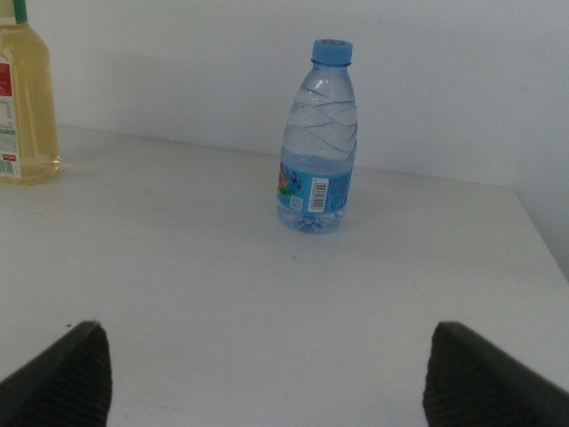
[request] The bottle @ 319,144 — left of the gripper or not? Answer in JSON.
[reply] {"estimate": false}
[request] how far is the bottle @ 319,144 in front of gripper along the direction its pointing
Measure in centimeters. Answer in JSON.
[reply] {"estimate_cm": 34.6}
